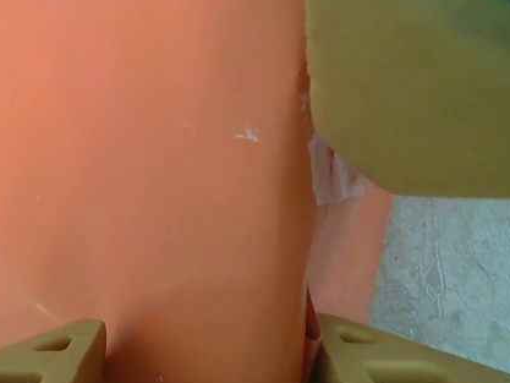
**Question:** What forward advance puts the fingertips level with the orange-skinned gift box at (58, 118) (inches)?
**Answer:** 1.3 in

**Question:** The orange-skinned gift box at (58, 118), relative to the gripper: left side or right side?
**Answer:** Left

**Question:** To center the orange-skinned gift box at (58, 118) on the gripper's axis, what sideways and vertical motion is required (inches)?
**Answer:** 1.3 in left, 1.3 in up

